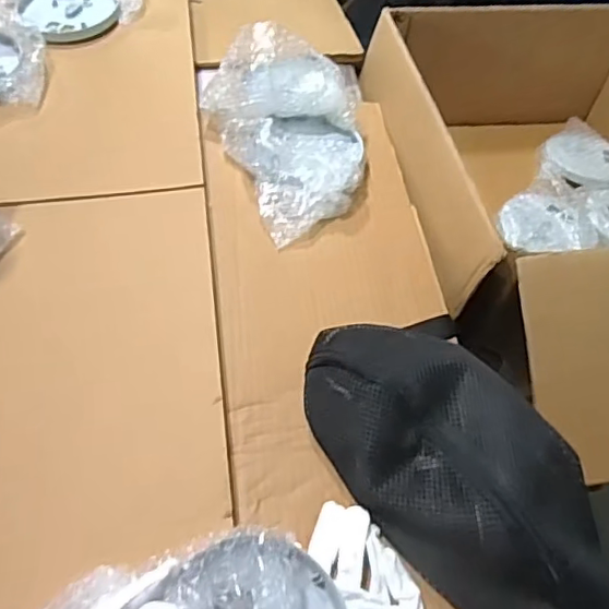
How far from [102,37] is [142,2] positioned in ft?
0.257

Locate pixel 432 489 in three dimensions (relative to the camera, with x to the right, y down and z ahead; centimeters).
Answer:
(9.2, 12.9, 45.7)

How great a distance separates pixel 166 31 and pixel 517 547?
76.1 centimetres

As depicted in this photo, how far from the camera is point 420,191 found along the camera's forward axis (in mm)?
683

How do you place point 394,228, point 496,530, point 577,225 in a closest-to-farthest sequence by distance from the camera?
point 496,530 → point 394,228 → point 577,225

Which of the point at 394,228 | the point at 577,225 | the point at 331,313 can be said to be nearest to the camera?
the point at 331,313

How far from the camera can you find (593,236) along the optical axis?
84.7 cm

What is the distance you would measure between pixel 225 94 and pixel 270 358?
0.329 m

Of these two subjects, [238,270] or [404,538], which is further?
[238,270]

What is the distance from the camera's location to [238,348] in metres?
0.558

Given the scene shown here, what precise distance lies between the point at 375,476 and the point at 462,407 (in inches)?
3.29

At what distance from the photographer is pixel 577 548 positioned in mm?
438

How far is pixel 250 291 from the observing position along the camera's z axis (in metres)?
0.597

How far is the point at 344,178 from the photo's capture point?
25.24 inches

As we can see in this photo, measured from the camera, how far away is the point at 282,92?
0.691 metres

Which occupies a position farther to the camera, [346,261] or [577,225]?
[577,225]

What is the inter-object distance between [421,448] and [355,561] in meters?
0.091

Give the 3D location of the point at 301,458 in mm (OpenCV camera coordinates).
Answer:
(-2, 120, 508)

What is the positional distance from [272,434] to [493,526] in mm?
181

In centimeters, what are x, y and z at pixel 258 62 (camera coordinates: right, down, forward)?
(-5.3, -27.6, 66.8)

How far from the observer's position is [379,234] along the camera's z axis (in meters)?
0.660

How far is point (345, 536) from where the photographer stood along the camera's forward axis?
468 millimetres
